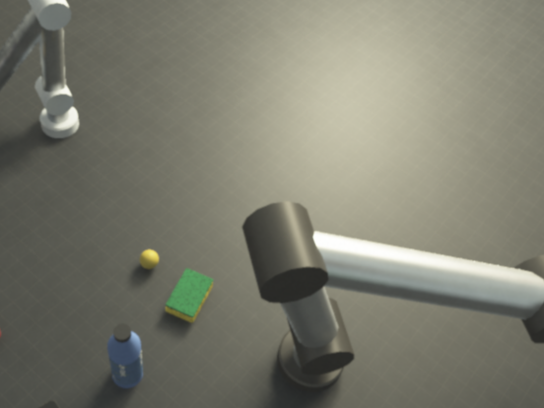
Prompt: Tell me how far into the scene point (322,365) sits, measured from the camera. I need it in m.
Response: 1.26 m

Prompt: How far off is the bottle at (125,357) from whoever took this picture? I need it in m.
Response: 1.20 m

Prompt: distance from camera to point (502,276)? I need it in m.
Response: 1.08 m

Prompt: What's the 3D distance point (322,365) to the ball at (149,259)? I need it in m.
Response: 0.43 m

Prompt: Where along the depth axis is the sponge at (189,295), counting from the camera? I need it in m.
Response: 1.41 m

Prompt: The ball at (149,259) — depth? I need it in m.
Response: 1.43 m

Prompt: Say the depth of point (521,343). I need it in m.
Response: 1.47 m

